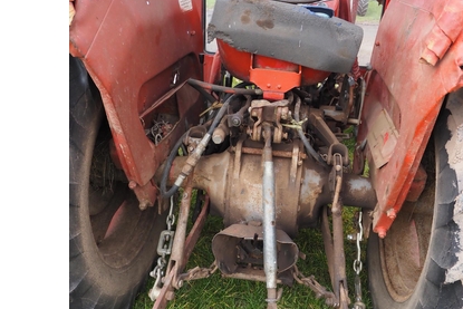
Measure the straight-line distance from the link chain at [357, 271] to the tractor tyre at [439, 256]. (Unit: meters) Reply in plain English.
In the real scene, the link chain at [357, 271] and the tractor tyre at [439, 256] are separated by 0.44 m, point to point.

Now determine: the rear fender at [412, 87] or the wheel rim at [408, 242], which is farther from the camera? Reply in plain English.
Of the two, the rear fender at [412, 87] and the wheel rim at [408, 242], the farther is the wheel rim.

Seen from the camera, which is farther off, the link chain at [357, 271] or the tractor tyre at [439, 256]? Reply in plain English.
Between the link chain at [357, 271] and the tractor tyre at [439, 256], the greater distance from the camera belongs to the link chain.

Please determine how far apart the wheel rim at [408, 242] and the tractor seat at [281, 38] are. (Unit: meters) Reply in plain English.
Measured in 3D, the distance from the wheel rim at [408, 242] to the tractor seat at [281, 38] is 0.93 m.

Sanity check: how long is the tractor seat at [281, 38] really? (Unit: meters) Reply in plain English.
The estimate for the length of the tractor seat at [281, 38] is 0.48 m.

